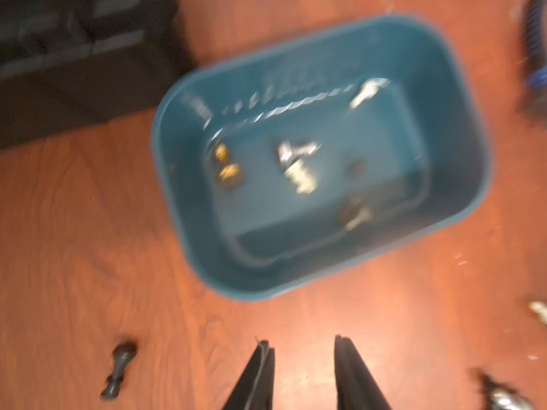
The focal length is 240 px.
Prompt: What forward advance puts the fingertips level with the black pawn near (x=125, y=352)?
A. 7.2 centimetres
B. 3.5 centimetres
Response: A. 7.2 centimetres

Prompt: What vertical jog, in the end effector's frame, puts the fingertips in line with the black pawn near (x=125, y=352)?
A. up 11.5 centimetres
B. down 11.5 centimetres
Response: B. down 11.5 centimetres

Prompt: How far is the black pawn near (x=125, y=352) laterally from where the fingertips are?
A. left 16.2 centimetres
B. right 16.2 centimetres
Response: A. left 16.2 centimetres

